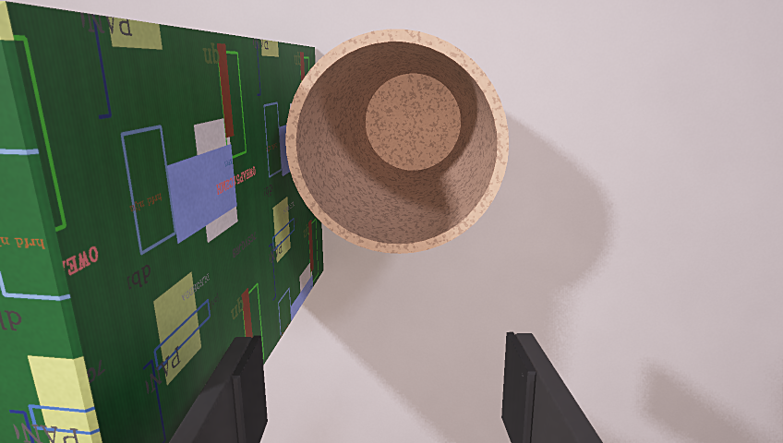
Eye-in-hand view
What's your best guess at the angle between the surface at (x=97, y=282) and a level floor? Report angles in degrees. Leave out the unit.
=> 90
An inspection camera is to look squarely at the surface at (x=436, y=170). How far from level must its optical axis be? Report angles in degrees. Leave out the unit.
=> 12
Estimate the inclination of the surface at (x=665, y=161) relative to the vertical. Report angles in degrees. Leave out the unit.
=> 90
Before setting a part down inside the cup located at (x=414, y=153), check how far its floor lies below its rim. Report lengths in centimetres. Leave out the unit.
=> 5.7
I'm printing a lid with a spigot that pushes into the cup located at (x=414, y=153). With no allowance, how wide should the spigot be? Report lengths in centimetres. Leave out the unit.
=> 4.9
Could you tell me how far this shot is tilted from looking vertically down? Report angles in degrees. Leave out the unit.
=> 19
